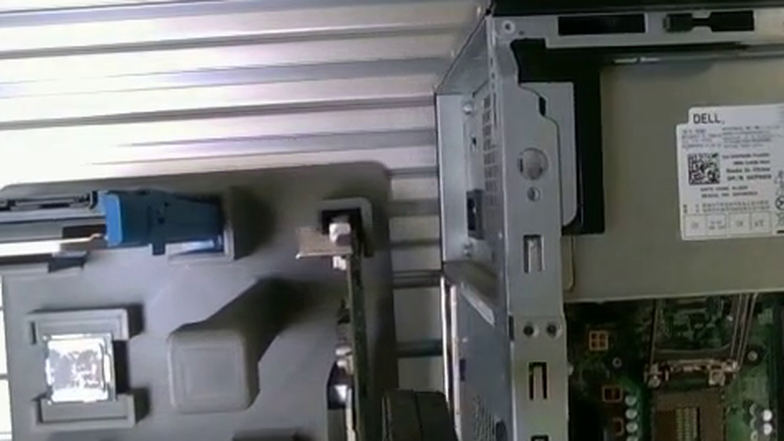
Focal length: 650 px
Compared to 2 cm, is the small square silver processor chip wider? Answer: Yes.
